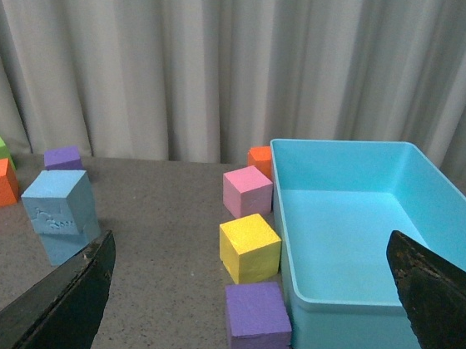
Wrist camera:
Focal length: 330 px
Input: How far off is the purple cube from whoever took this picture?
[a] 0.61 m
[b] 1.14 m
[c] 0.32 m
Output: c
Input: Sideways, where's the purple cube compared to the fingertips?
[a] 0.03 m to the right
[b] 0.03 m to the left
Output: a
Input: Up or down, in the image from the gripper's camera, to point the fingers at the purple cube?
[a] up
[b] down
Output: b
